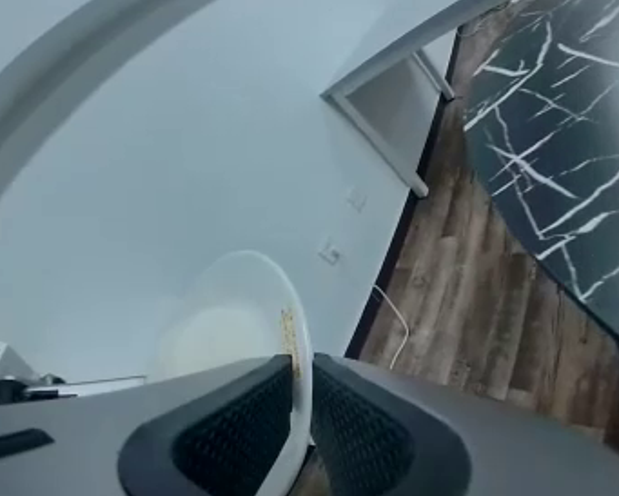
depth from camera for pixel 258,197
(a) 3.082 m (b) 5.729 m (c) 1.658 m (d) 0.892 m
(d) 0.892 m
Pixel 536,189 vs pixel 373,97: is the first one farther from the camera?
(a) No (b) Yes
(a) No
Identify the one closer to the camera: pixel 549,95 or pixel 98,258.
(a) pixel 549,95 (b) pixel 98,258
(a) pixel 549,95
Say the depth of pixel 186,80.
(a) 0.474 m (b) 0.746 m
(b) 0.746 m
